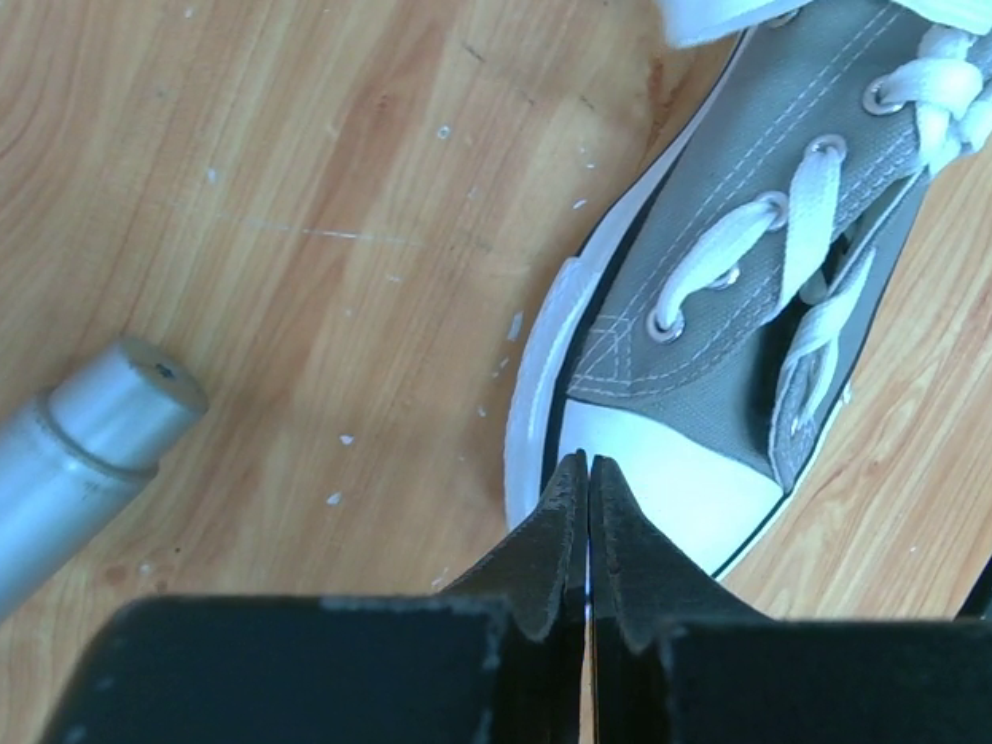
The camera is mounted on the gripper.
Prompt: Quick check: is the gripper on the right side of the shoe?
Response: no

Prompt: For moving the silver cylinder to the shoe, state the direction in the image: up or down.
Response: up

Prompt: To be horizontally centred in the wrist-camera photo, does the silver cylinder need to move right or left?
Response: right

